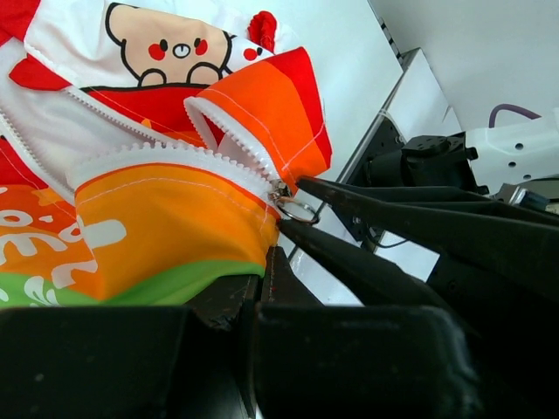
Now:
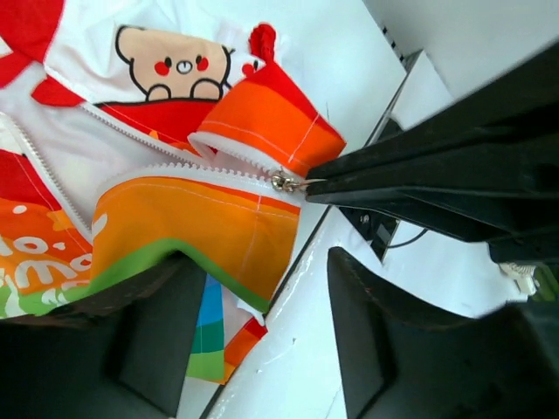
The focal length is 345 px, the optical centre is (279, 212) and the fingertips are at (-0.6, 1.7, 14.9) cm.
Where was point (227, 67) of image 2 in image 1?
[228, 52]
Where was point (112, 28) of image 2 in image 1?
[102, 5]
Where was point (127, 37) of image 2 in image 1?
[118, 15]
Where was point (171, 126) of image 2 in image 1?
[165, 114]
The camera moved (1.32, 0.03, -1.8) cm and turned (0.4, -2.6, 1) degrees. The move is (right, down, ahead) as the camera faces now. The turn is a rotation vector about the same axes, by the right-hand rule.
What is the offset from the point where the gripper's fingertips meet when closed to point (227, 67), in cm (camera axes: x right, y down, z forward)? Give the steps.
In image 1: (228, 52)
Lens distortion: small
Corrected for the turn = (228, 52) rotated by (-0.4, 2.6, -1) degrees = (241, 57)
Shift in x = 241 - 227 = 14 px
Pixels from centre = 241 - 279 = -38 px
Depth = (focal length * move right - pixels from centre * move ahead) / shift = (345 * 1.32 - (-38) * (-1.8)) / 14 = (455.4 - 68.4) / 14 = 387 / 14 = 27.6 cm
Right of the camera = (x - centre x) * depth / focal length = (227 - 279) * 27.6 / 345 = -4.2 cm
Down from the camera = (y - centre y) * depth / focal length = (67 - 212) * 27.6 / 345 = -11.6 cm
Offset = (right, down, depth) - fingertips = (-4.2, -11.6, 27.6) - (-0.6, 1.7, 14.9) = (-3.6, -13.3, 12.7) cm
Would closing now pinch that exact spot? no
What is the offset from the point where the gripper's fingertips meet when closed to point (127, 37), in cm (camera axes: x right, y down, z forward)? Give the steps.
In image 1: (118, 15)
Lens distortion: small
Corrected for the turn = (118, 15) rotated by (-0.4, 2.6, -1) degrees = (134, 25)
Shift in y = 25 - 37 = -12 px
Pixels from centre = 25 - 212 = -187 px
Depth = (focal length * move down - pixels from centre * move ahead) / shift = (345 * 0.03 - (-187) * (-1.8)) / (-12) = (10.35 - 336.6) / (-12) = -326.25 / (-12) = 27.2 cm
Right of the camera ≈ -12.2 cm
Down from the camera ≈ -14.1 cm
Offset = (right, down, depth) - fingertips = (-12.2, -14.1, 27.2) - (-0.6, 1.7, 14.9) = (-11.6, -15.8, 12.3) cm
Would closing now pinch that exact spot? no
